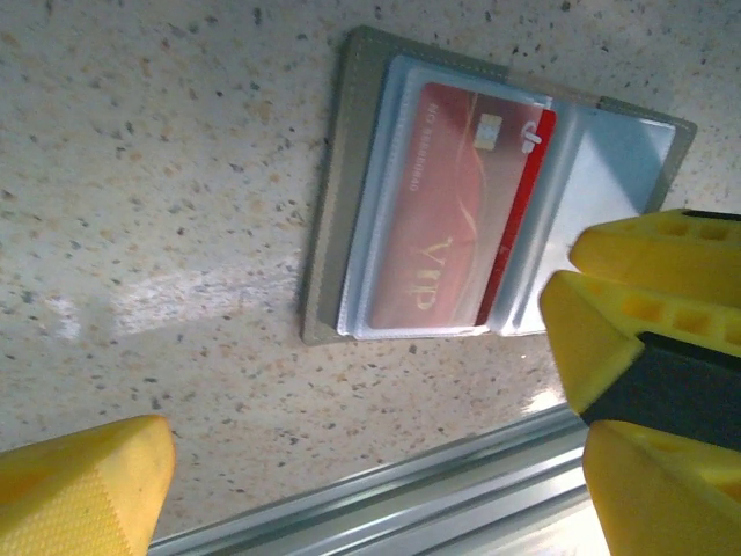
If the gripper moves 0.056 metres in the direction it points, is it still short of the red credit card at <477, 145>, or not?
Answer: Yes
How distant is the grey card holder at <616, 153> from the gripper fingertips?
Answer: 0.152 metres
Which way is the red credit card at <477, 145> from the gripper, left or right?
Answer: Right
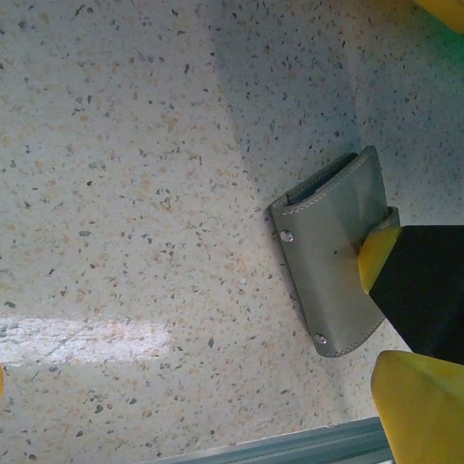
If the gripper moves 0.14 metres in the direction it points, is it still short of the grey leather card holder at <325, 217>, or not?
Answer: No
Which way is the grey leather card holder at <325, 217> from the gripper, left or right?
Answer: Right
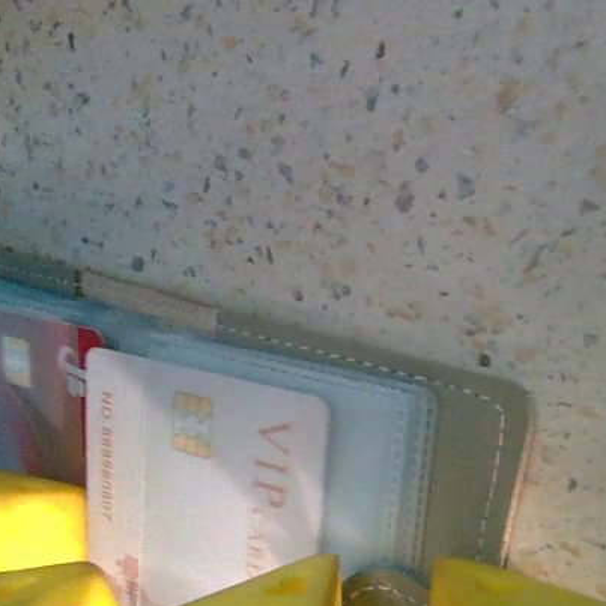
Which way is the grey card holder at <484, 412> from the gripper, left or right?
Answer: Right
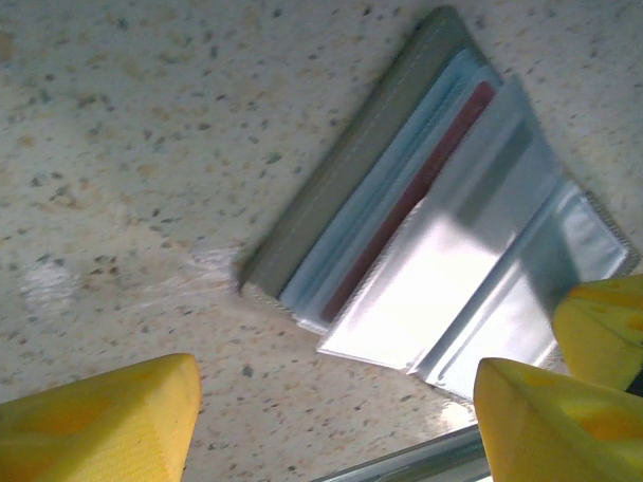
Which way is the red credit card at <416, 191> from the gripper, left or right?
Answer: Right
